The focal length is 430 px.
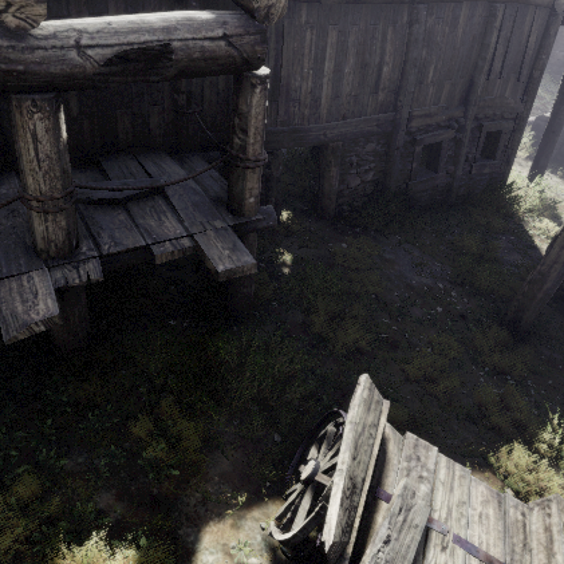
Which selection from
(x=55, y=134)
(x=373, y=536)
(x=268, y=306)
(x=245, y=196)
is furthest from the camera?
(x=268, y=306)

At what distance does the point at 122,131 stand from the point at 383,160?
5827mm

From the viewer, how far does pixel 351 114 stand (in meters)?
8.41

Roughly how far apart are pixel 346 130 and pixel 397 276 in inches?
122

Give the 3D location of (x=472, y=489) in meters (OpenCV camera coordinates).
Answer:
(1.68, 1.81, 4.06)

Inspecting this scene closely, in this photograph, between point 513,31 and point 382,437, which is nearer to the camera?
point 382,437

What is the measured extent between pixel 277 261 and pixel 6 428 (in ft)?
16.0

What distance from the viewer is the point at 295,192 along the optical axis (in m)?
10.2

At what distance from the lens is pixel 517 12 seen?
9.35m

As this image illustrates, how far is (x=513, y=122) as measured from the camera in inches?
451

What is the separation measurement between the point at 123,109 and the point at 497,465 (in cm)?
677

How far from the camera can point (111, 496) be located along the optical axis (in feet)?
13.2

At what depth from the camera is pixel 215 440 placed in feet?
15.2

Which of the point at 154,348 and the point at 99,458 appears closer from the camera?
the point at 99,458

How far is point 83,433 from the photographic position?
4330 millimetres

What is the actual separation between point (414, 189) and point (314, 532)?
8.52 m

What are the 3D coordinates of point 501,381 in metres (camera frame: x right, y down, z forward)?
(3.34, 1.47, 6.86)

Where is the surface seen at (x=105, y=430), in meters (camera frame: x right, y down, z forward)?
(-1.85, 1.52, 4.58)

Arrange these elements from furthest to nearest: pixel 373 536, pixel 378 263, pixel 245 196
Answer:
1. pixel 378 263
2. pixel 245 196
3. pixel 373 536

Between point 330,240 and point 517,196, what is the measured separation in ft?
22.4

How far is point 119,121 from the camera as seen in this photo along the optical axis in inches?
240

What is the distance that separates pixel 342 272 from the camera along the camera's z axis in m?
8.00
